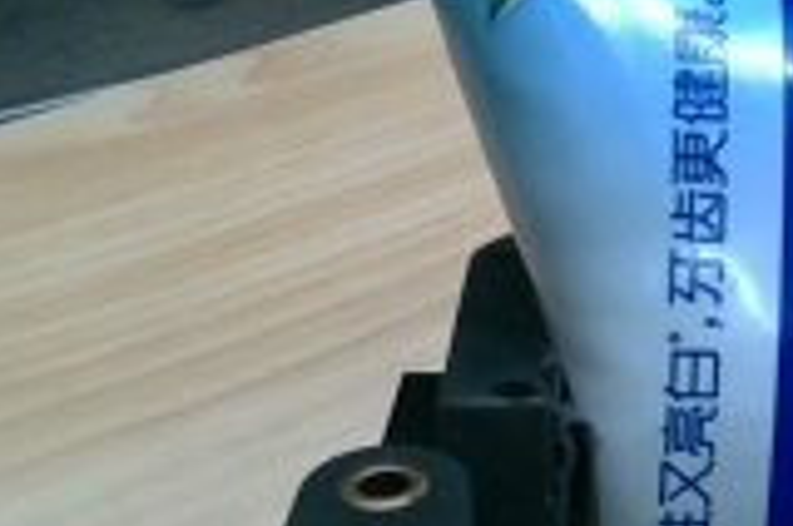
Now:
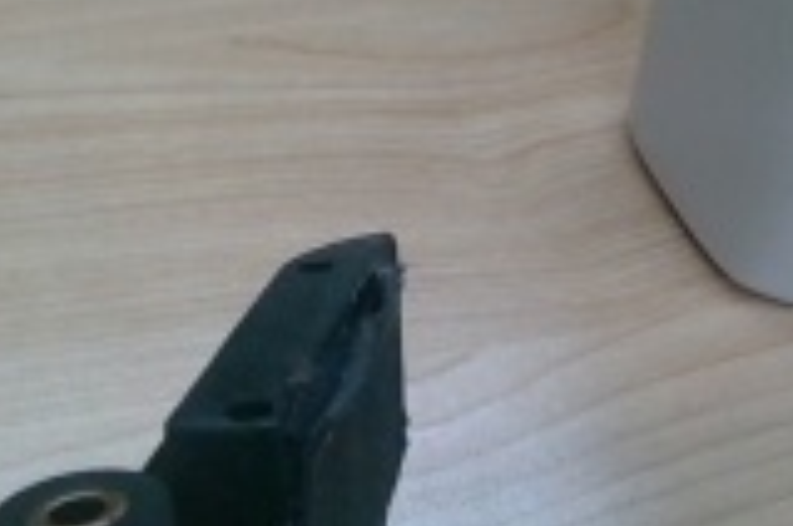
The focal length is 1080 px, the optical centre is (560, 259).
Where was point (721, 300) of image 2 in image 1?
out of view
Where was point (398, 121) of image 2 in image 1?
out of view
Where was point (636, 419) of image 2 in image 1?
out of view
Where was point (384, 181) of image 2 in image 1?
out of view
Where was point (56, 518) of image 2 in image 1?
on the gripper
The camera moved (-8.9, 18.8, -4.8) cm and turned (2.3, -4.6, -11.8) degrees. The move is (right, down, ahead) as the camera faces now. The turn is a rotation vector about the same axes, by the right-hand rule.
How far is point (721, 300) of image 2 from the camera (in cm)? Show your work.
Match in image 1: out of view, so can't triangulate
Depth ≈ 22.5 cm
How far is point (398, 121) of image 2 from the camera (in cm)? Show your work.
Match in image 1: out of view, so can't triangulate
Depth ≈ 24.3 cm
